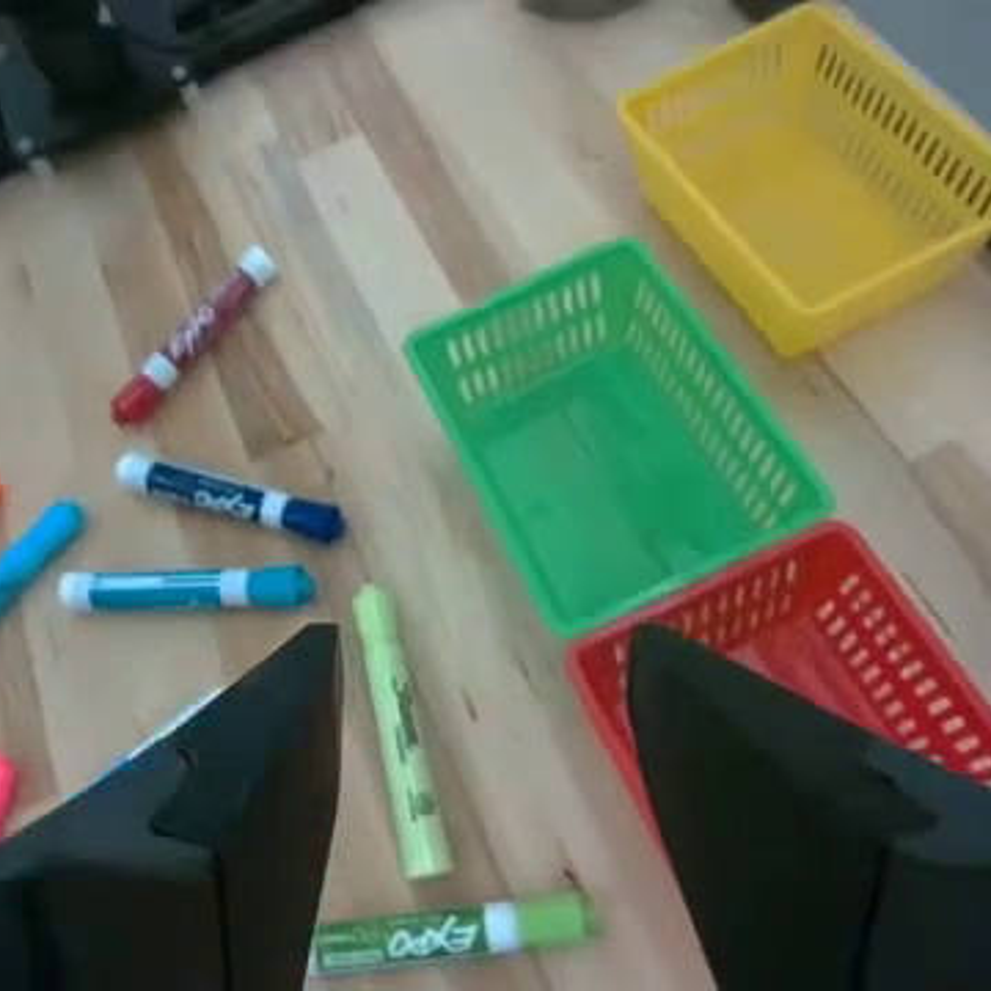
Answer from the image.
Question: Sweeping a vertical line from the image's left edge toward its right, would it reach the blue-and-white marker @ 240,587 before the green-and-white marker @ 502,926?
Answer: yes

Question: Would the red basket @ 802,609 sit on the right once the photo is rotated through 180 degrees?
Answer: no

Question: Rejecting the object shown higher in the frame, which of the blue-and-white marker @ 240,587 or the light green marker @ 425,840 would be chosen?
Answer: the light green marker

Question: To crop the blue-and-white marker @ 240,587 out of the photo while keeping the light green marker @ 425,840, which edge should you trim from: bottom or top?
Answer: top

Question: Suppose a robot labels objects in order along a horizontal pass, and the green-and-white marker @ 502,926 gets an earlier label than the blue-and-white marker @ 240,587. Did it start at the left or right?
Answer: right

